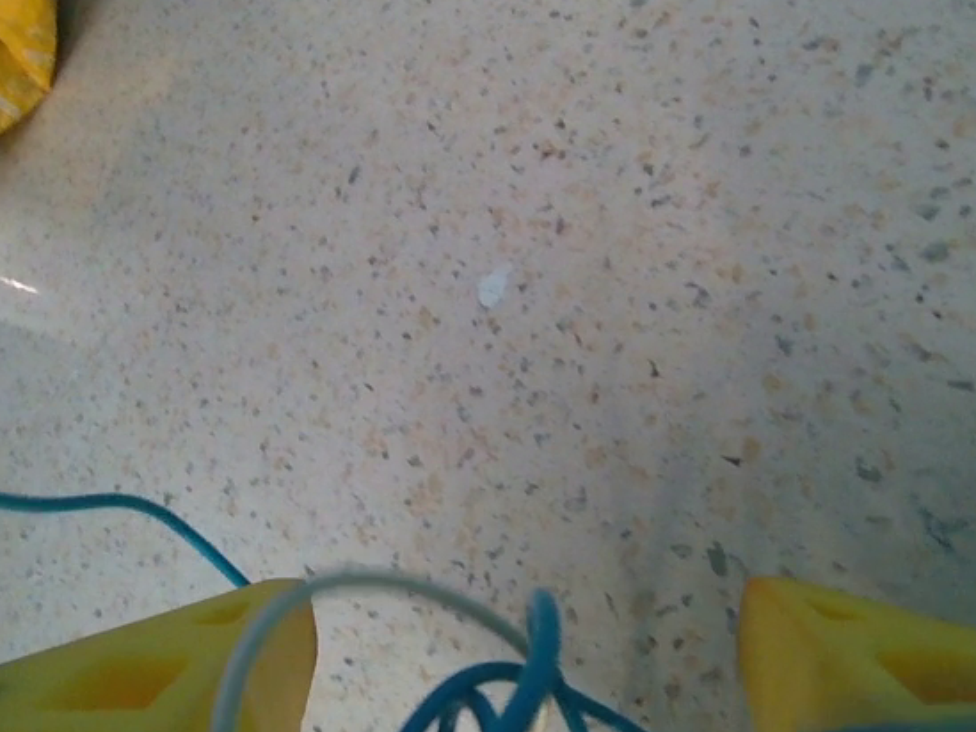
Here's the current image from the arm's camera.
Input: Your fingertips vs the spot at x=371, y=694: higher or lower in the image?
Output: Higher
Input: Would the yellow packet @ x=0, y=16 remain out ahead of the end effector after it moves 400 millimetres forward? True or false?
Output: False
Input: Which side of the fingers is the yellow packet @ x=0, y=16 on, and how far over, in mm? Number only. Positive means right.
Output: -232
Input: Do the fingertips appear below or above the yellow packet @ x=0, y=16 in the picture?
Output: Below
